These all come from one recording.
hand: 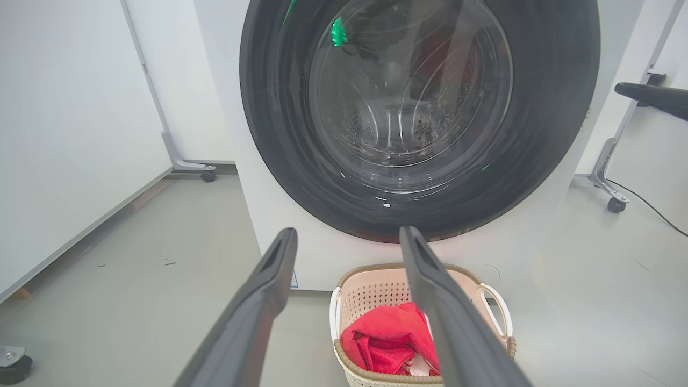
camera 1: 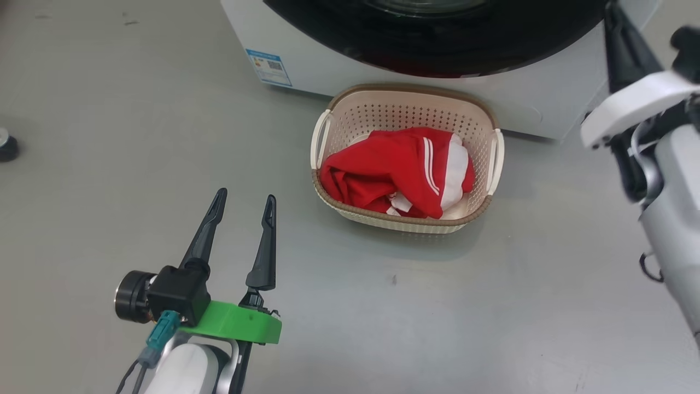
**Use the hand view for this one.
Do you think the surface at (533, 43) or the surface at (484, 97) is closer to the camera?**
The surface at (533, 43).

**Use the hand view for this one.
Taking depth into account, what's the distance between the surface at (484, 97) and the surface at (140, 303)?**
83.1 cm.

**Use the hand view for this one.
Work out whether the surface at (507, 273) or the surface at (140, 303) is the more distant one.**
The surface at (140, 303).

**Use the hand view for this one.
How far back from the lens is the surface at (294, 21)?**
33.8 cm.

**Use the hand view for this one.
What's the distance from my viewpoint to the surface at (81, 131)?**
73.6 cm.

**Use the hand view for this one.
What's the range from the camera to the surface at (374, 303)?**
54.5 cm.

